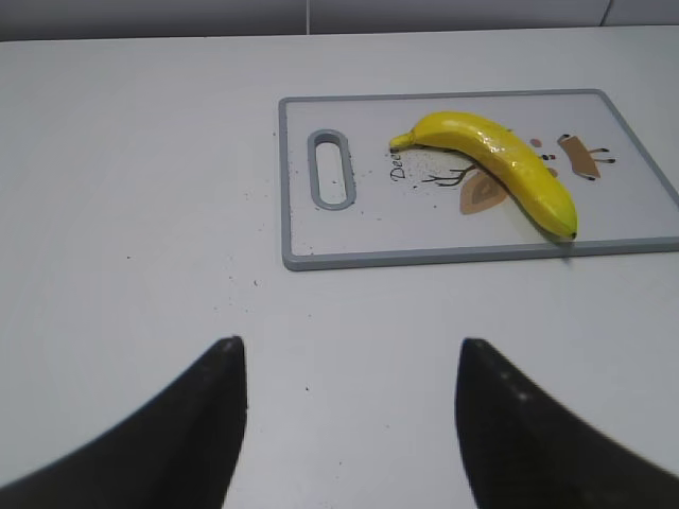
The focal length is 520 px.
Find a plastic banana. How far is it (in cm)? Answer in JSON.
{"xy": [497, 168], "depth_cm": 47.2}
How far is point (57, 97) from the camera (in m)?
0.545
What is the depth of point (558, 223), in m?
0.421
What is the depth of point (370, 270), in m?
0.417
